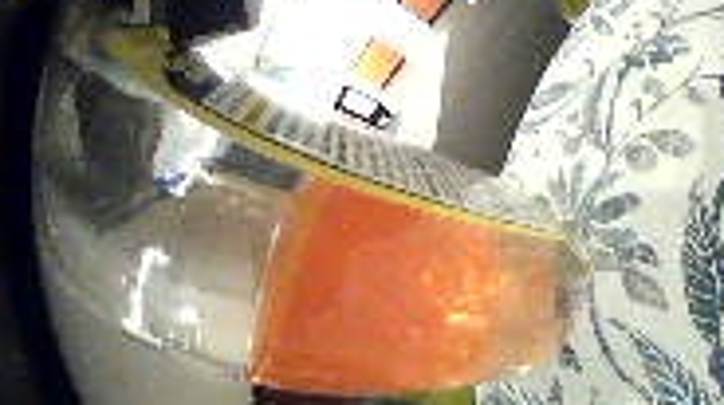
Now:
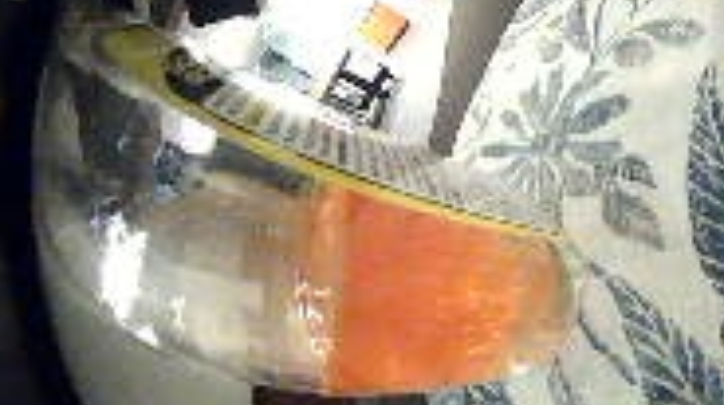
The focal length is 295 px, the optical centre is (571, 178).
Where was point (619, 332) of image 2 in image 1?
[640, 368]
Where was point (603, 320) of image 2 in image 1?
[628, 360]
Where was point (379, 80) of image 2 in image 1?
[376, 116]
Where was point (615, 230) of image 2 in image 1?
[633, 298]
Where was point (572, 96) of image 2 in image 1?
[594, 190]
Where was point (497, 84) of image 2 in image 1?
[525, 168]
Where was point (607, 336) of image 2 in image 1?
[632, 371]
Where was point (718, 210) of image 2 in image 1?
[703, 284]
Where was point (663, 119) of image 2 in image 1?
[665, 217]
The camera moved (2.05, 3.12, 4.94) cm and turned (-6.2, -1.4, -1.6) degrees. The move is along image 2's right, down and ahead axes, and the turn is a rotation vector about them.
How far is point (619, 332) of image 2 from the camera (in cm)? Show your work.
In image 1: (640, 368)
Lens distortion: too large to triangulate
Depth by eye ~ 10.3 cm
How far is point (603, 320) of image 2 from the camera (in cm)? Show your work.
In image 1: (628, 360)
Lens distortion: too large to triangulate
Depth by eye ~ 10.9 cm
